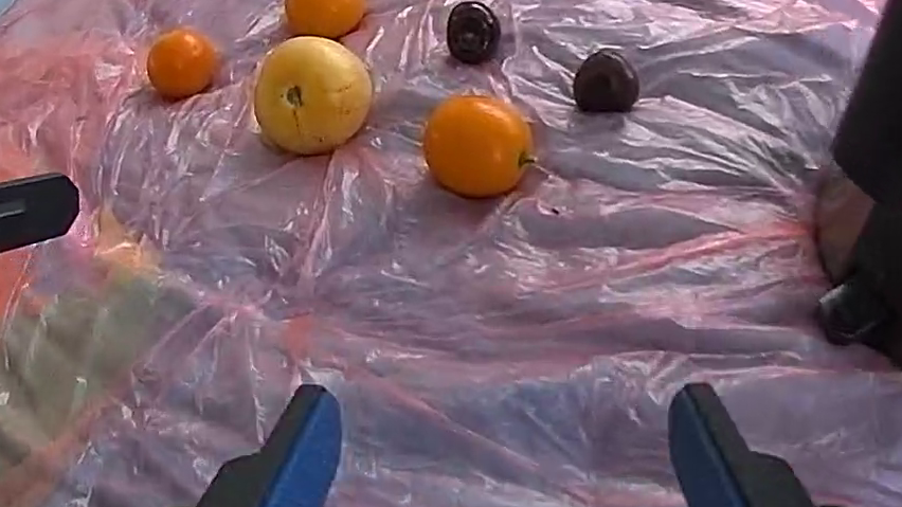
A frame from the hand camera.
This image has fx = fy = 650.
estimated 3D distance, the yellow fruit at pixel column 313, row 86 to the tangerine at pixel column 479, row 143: 75 mm
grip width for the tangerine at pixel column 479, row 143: 42 mm
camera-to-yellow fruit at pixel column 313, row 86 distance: 256 mm
